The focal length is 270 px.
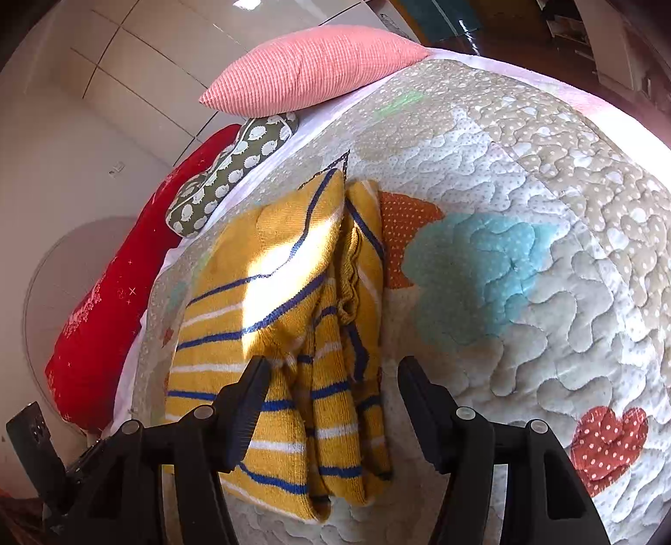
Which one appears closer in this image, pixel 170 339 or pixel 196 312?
pixel 196 312

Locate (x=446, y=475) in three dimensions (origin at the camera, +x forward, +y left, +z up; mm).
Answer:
(88, -52, -93)

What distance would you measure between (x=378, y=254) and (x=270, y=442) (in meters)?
0.13

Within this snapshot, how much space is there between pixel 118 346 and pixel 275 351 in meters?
0.81

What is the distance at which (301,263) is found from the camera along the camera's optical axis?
0.16 m

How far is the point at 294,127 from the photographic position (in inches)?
21.41

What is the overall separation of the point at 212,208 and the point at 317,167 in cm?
39.0

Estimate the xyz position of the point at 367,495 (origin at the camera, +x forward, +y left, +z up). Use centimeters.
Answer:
(9.0, -1.5, -10.3)

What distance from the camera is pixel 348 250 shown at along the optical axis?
6.82 inches

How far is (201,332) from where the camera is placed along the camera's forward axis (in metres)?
0.18

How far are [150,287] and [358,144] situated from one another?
0.74 metres

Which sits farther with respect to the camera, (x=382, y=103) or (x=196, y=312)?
(x=382, y=103)

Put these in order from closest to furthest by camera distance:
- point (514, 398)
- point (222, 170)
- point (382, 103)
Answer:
point (514, 398) → point (382, 103) → point (222, 170)

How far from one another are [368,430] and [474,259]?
0.11 metres

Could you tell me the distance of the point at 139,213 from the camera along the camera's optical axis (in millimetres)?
1615

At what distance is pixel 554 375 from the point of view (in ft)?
0.27

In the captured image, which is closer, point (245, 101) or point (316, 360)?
point (316, 360)

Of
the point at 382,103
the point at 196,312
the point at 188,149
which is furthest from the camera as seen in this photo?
the point at 188,149

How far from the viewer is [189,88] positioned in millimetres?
1446

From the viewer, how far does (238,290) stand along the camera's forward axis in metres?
0.18

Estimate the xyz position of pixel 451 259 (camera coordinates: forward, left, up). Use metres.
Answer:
(0.147, -0.068, 0.009)

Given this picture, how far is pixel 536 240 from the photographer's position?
4.45 inches

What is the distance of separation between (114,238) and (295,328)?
6.449 ft
